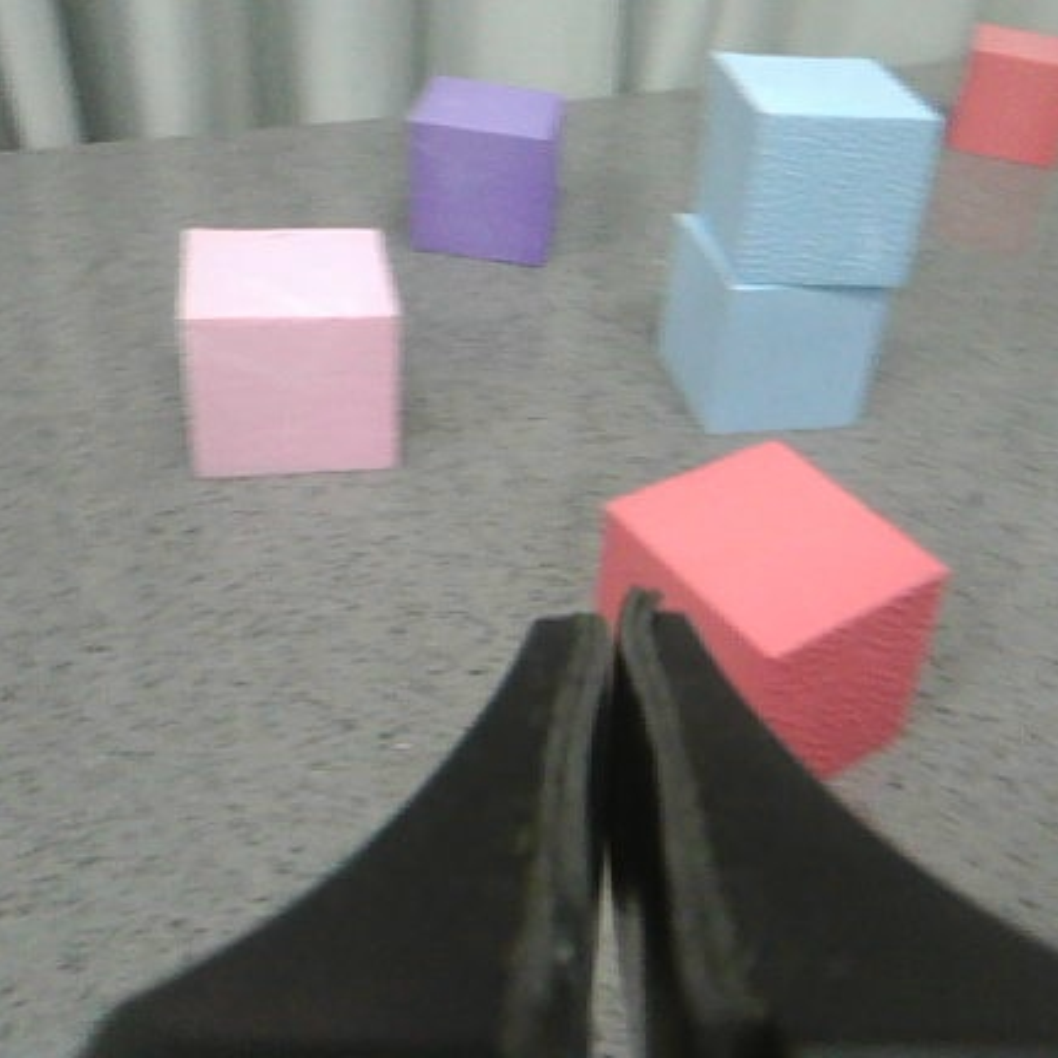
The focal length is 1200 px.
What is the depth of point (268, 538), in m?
0.366
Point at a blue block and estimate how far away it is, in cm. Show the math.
Location: (821, 148)
Edges: (704, 167), (932, 176)
Span in pixels = sqrt((932 - 704)**2 + (176 - 167)**2) = 228 px
Physical span ~ 7.7 cm
Depth = focal length * physical span / span in pixels = 1200 * 7.7 / 228 = 40.5 cm
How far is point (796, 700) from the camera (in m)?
0.280
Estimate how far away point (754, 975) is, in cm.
6.1
